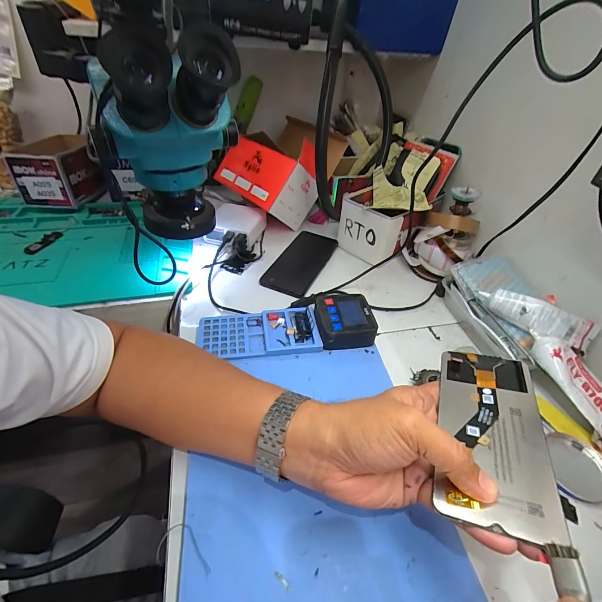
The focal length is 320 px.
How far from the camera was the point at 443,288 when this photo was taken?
19.16 inches

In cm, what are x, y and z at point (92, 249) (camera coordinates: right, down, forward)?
(-35.3, -8.8, 54.8)

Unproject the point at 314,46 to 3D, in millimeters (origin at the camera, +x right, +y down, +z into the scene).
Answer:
(26, -477, 607)

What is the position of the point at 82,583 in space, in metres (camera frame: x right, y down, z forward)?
(-0.235, 0.303, 0.348)

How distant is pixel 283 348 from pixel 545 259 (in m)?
0.370

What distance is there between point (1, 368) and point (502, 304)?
498 millimetres

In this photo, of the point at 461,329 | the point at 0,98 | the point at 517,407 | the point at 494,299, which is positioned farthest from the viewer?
the point at 0,98

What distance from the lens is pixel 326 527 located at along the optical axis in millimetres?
267

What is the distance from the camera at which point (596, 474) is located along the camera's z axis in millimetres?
316

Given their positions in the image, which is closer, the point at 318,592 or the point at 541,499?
the point at 541,499

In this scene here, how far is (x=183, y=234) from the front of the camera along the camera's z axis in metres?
0.419

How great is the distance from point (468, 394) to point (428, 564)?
0.136 metres

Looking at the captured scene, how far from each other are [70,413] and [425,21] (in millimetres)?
822

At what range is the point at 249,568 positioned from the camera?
9.52 inches

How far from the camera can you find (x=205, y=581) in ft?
0.766

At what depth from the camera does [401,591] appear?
0.240m

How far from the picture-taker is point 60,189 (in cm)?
59.4

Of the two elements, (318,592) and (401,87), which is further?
(401,87)

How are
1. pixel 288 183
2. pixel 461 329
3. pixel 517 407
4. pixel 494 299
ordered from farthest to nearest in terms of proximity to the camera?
pixel 288 183
pixel 461 329
pixel 494 299
pixel 517 407

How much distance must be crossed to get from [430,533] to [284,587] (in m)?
0.125

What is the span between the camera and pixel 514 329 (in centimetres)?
41.4

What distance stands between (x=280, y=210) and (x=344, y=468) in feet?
1.428

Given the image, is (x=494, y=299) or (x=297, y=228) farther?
(x=297, y=228)
